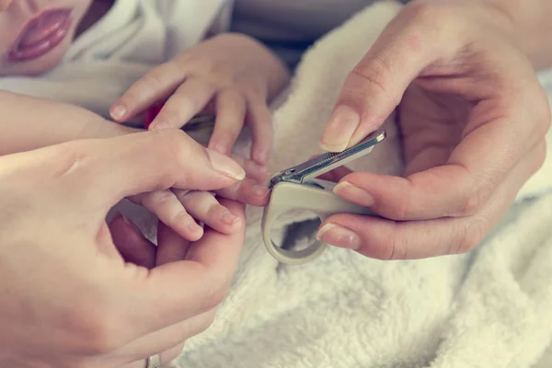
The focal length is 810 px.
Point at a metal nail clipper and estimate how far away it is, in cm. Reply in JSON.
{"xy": [311, 196], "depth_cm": 21.7}
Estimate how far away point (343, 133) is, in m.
0.210
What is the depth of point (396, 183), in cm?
21.4
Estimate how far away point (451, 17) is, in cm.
23.4
